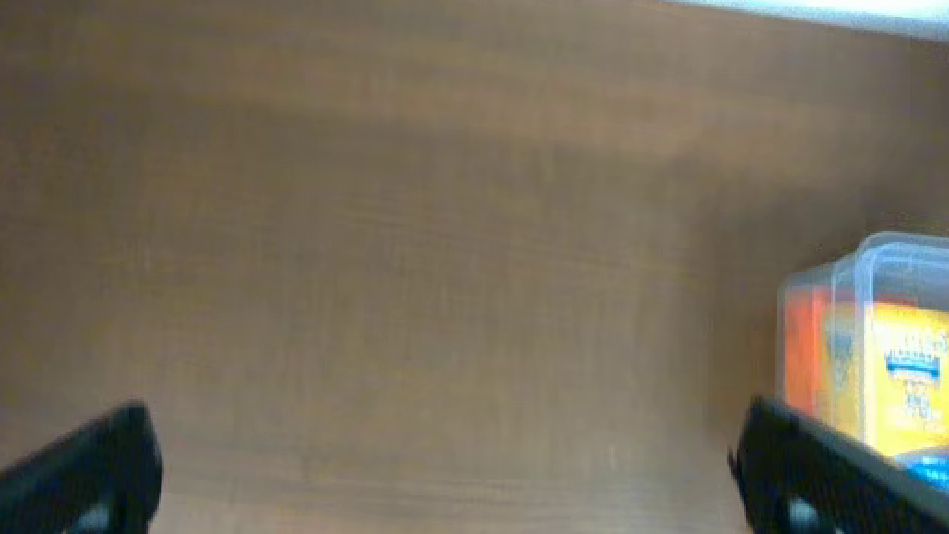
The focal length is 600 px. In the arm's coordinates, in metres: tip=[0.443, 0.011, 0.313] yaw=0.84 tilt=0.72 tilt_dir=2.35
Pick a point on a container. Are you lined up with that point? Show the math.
Container: at (898, 412)
Spot straight below the gripper: (428, 392)
Gap right in the picture ≈ 0.266 m
Gap up in the picture ≈ -0.009 m
Picture right, in the arm's axes = (cos(yaw), sin(yaw)) = (cos(0.84), sin(0.84)) = (0.667, 0.745)
Picture up, in the arm's axes = (-sin(yaw), cos(yaw)) = (-0.745, 0.667)
Move = gap right × picture right + gap up × picture up = 0.266 × (0.667, 0.745) + (-0.009) × (-0.745, 0.667) = (0.184, 0.192) m
Goal = tip + move = (0.443, 0.011) + (0.184, 0.192) = (0.627, 0.203) m
Distance to move = √(0.184² + 0.192²) = 0.266 m
Lined up (within 0.02 m)? 0.266 ≥ 0.02, so no
